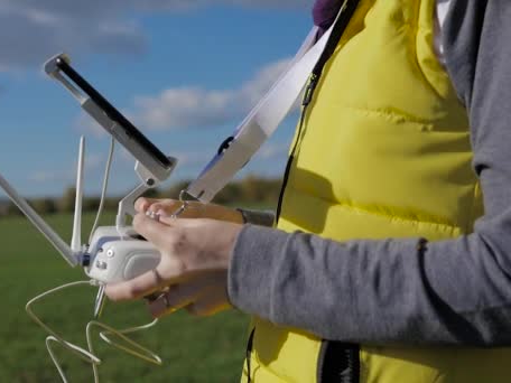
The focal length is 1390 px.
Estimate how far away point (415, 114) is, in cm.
133.5
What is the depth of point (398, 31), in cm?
136.2
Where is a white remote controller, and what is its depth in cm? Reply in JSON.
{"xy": [119, 255], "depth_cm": 147.0}
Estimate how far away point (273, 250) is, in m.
1.33
